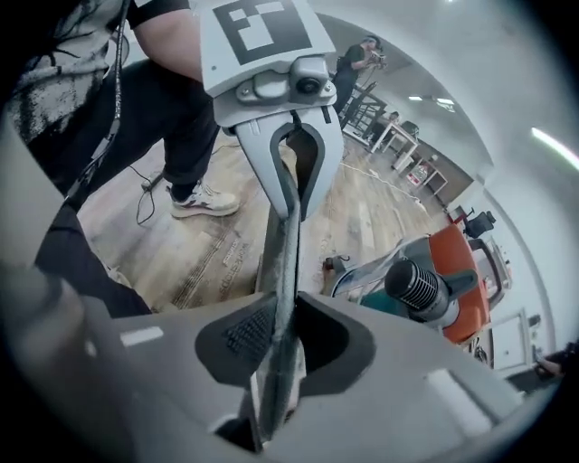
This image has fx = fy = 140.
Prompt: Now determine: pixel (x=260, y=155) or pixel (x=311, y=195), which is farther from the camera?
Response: Pixel (x=311, y=195), I'd say.

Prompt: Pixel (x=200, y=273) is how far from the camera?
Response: 0.358 m.

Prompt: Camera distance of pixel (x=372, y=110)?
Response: 2.247 m.

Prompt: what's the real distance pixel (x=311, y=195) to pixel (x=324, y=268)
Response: I'd say 0.426 m.

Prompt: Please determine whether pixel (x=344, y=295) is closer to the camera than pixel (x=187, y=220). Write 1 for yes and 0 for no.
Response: 1

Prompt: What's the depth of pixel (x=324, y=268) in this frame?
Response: It's about 0.504 m away.

